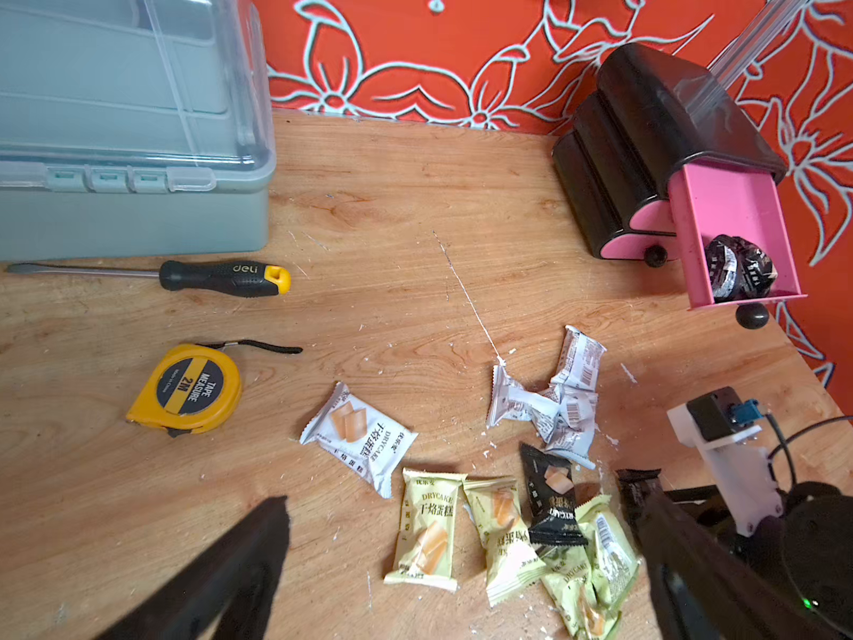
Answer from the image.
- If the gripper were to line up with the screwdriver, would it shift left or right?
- left
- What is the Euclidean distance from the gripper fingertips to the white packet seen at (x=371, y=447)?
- about 212 millimetres
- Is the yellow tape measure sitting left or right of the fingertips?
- left
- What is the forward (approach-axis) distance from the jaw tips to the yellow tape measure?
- about 142 millimetres
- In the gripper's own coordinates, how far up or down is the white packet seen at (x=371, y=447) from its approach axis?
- down 135 millimetres
